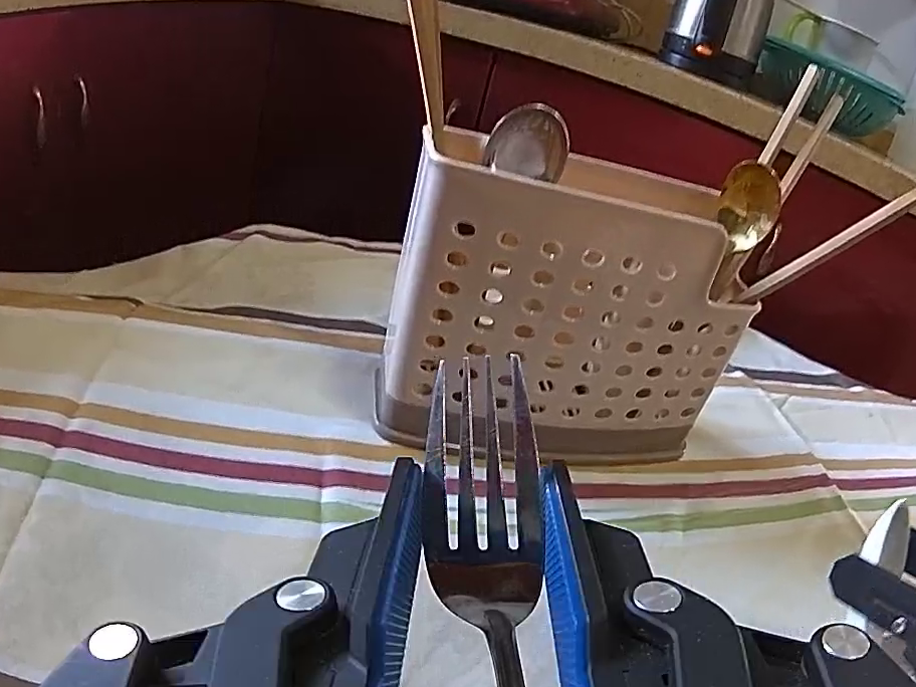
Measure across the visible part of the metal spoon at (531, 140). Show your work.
Real span ≈ 3.7 cm
Endpoints: (491, 129), (568, 150)
Apparent span = sqrt((568 - 491)^2 + (150 - 129)^2) = 80 px
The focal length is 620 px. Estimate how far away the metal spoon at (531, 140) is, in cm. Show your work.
Distance = focal length * real span / apparent span = 620 * 3.7 / 80 = 28.7 cm
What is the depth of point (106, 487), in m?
0.225
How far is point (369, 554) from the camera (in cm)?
8.8
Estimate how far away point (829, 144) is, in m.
0.596
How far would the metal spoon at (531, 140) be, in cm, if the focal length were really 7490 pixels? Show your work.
Distance = focal length * real span / apparent span = 7490 * 3.7 / 80 = 346.4 cm
